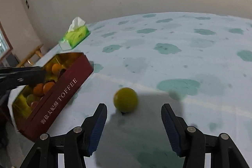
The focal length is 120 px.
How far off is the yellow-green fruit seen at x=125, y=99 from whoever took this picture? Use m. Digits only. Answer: 0.158
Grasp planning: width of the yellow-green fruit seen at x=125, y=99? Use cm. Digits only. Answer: 3.4
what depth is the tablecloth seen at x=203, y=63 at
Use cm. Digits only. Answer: 20.4
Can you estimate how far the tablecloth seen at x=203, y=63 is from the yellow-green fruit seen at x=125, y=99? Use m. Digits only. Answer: 0.160
